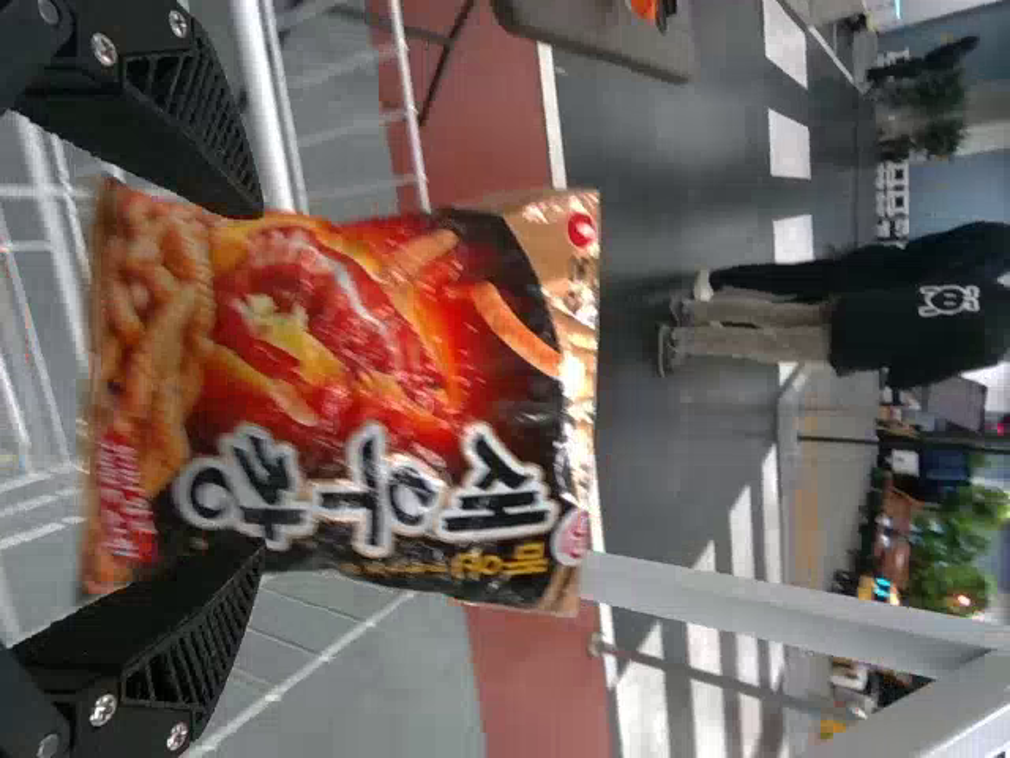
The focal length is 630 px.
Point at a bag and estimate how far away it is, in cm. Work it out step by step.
Position in the image: (379, 379)
Endpoints: (92, 388), (594, 403)
Apparent size = √((594 − 92)² + (403 − 388)²) = 502 px
Real size ≈ 18.5 cm
Distance = focal length × real size / apparent size = 630 × 18.5 / 502 = 23.2 cm
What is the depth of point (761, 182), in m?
4.443
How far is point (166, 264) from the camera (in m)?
0.225
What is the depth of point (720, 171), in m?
3.818
